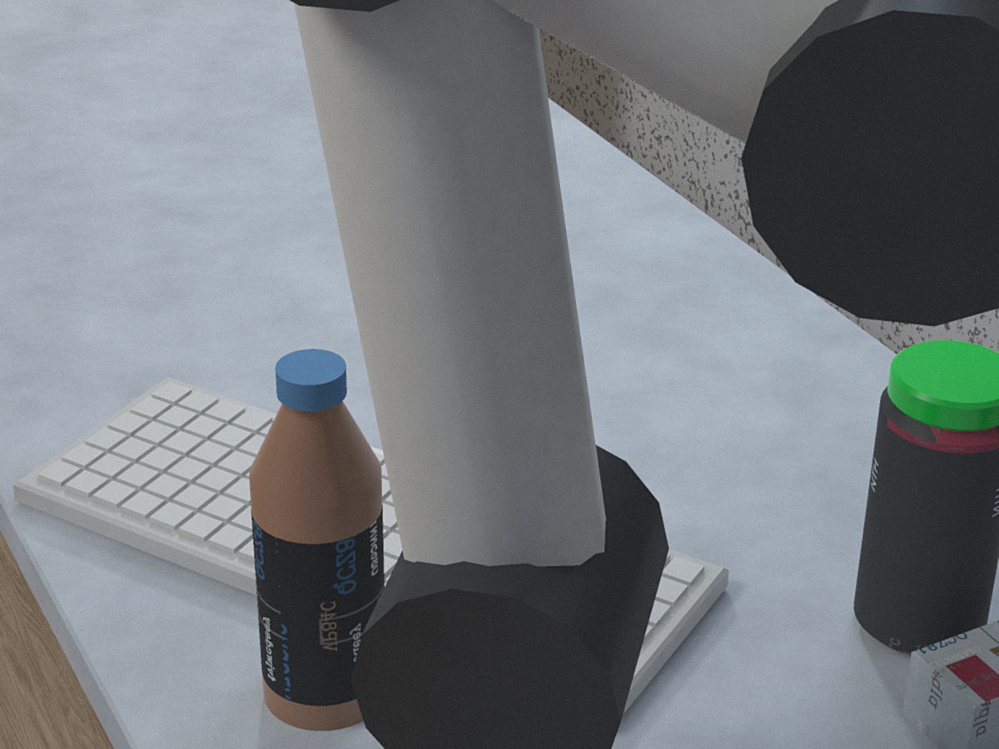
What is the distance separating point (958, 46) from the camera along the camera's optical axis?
0.54 meters

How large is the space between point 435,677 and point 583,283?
605 mm

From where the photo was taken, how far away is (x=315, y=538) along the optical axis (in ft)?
2.77

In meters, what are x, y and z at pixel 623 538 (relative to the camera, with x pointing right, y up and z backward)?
(0.046, -0.061, -0.729)

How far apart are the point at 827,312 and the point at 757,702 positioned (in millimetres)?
385

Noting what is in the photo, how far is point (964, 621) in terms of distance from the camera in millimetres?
936

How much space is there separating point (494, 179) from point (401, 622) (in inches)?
6.53

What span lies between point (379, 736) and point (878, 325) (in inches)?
38.67

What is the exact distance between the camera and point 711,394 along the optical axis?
1157mm

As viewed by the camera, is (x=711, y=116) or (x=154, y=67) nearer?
(x=711, y=116)

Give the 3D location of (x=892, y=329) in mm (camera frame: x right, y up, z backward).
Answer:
(320, 36, -1600)

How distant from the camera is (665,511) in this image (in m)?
1.05

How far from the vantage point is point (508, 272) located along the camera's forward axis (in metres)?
0.64

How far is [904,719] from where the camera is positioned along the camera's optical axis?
2.994 feet

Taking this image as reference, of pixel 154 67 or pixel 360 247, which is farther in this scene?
pixel 154 67

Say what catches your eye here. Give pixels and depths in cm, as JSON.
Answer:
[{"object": "jar", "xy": [932, 498], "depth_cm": 89.8}]

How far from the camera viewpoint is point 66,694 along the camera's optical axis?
2.07 meters

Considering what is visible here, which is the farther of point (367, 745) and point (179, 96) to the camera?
point (179, 96)
